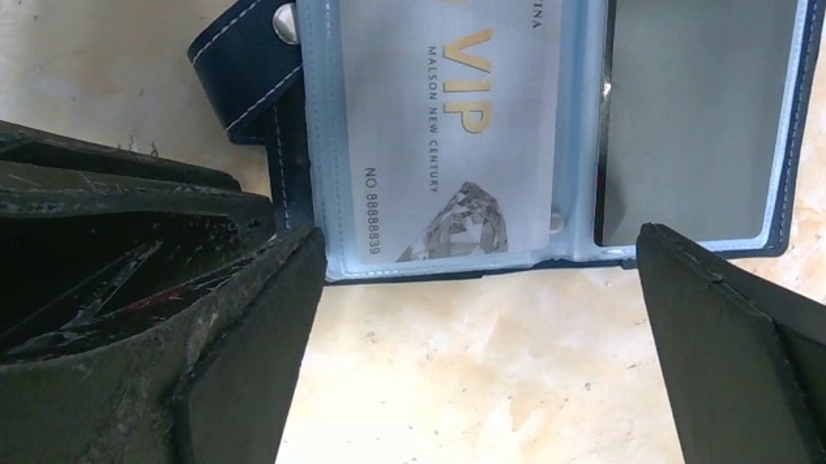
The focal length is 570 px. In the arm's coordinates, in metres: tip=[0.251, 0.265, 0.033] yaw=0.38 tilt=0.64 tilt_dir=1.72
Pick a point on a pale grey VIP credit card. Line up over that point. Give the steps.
Pale grey VIP credit card: pixel (453, 98)
Spot straight below the gripper: (479, 221)
Gap right in the picture ≈ -0.007 m
Gap up in the picture ≈ 0.035 m
Picture right, in the arm's axes = (cos(yaw), sin(yaw)) = (cos(0.38), sin(0.38)) = (0.929, 0.371)
Picture up, in the arm's axes = (-sin(yaw), cos(yaw)) = (-0.371, 0.929)
Move = gap right · picture right + gap up · picture up = -0.007 · (0.929, 0.371) + 0.035 · (-0.371, 0.929) = (-0.019, 0.030) m
Target = tip + move = (0.251, 0.265) + (-0.019, 0.030) = (0.232, 0.295) m
Length of the move = √((-0.019)² + 0.030²) = 0.036 m
Lined up before moving (within 0.02 m)? 0.036 ≥ 0.02, so no
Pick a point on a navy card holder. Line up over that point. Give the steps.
Navy card holder: pixel (247, 67)
Spot straight below the gripper: (479, 221)
Gap right in the picture ≈ -0.056 m
Gap up in the picture ≈ 0.044 m
Picture right, in the arm's axes = (cos(yaw), sin(yaw)) = (cos(0.38), sin(0.38)) = (0.929, 0.371)
Picture up, in the arm's axes = (-sin(yaw), cos(yaw)) = (-0.371, 0.929)
Move = gap right · picture right + gap up · picture up = -0.056 · (0.929, 0.371) + 0.044 · (-0.371, 0.929) = (-0.068, 0.020) m
Target = tip + move = (0.251, 0.265) + (-0.068, 0.020) = (0.183, 0.285) m
Length of the move = √((-0.068)² + 0.020²) = 0.071 m
Lined up before moving (within 0.02 m)? 0.071 ≥ 0.02, so no
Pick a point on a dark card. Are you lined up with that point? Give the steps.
Dark card: pixel (702, 86)
Spot straight below the gripper: (479, 221)
Gap right in the picture ≈ 0.066 m
Gap up in the picture ≈ 0.036 m
Picture right, in the arm's axes = (cos(yaw), sin(yaw)) = (cos(0.38), sin(0.38)) = (0.929, 0.371)
Picture up, in the arm's axes = (-sin(yaw), cos(yaw)) = (-0.371, 0.929)
Move = gap right · picture right + gap up · picture up = 0.066 · (0.929, 0.371) + 0.036 · (-0.371, 0.929) = (0.048, 0.058) m
Target = tip + move = (0.251, 0.265) + (0.048, 0.058) = (0.299, 0.323) m
Length of the move = √(0.048² + 0.058²) = 0.075 m
Lined up (within 0.02 m)? 0.075 ≥ 0.02, so no
